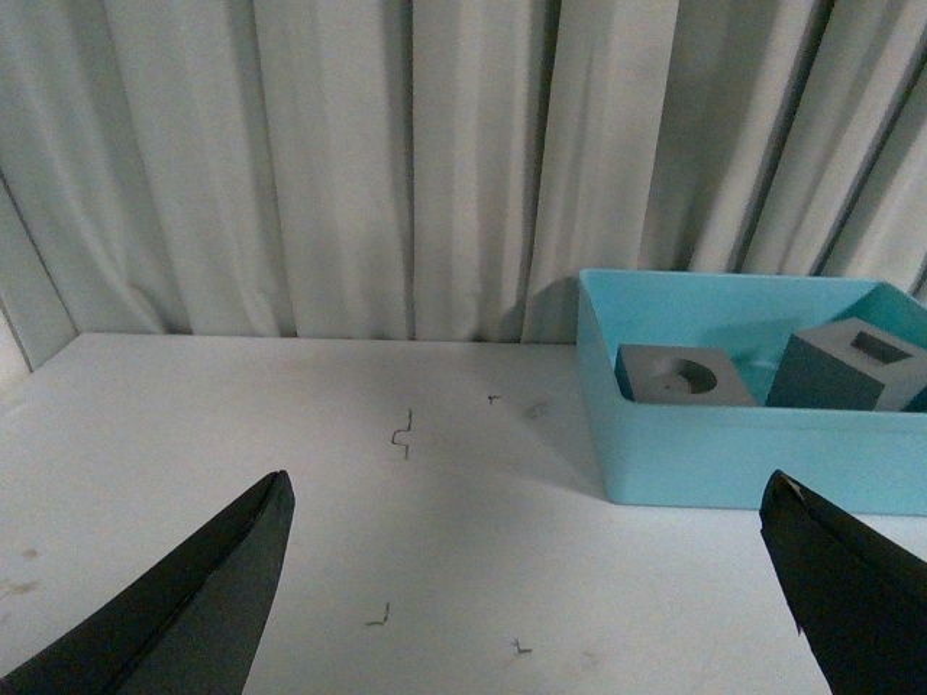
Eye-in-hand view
the blue box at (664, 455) side relative to gripper (left/right)	right
remaining stroke from fingertips to the blue box (millimeters)	247
